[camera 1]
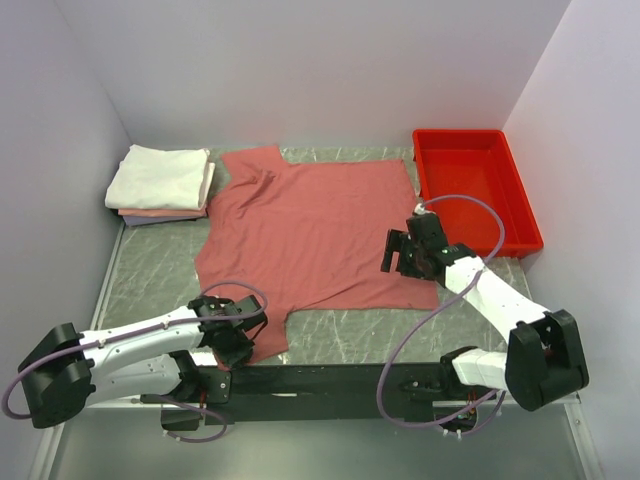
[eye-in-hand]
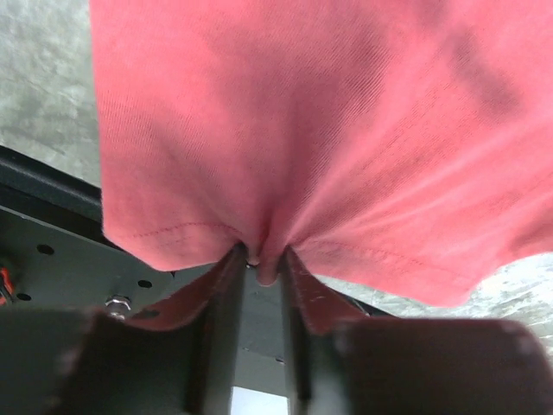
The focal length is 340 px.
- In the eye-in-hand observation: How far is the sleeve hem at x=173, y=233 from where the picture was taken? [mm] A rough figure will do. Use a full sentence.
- The scene depth at the sleeve hem at x=173, y=233 is 130 millimetres.
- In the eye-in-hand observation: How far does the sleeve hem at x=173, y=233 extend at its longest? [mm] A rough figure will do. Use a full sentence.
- The maximum extent of the sleeve hem at x=173, y=233 is roughly 43 millimetres.
